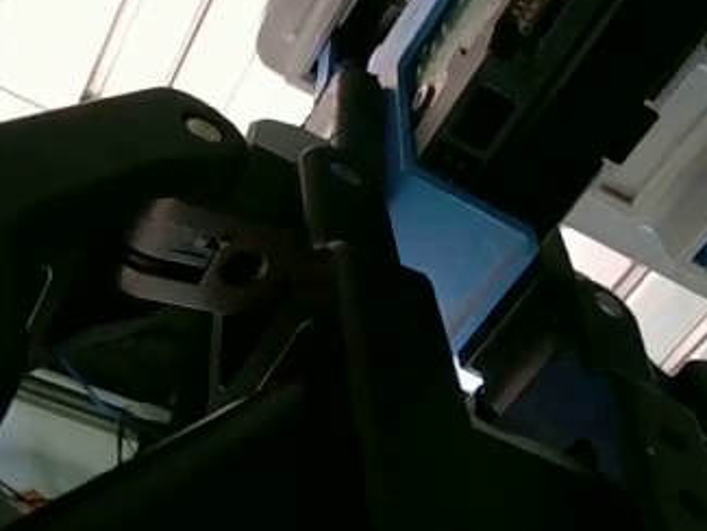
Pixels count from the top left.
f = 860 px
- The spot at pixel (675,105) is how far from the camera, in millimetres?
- approx. 262 mm
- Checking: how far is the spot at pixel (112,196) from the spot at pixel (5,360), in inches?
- approx. 1.1 in
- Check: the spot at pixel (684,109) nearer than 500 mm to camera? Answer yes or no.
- yes
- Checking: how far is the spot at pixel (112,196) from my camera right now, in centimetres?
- approx. 9.4 cm
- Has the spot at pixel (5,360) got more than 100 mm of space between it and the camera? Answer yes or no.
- no
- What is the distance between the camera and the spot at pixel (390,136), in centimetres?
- approx. 13.3 cm
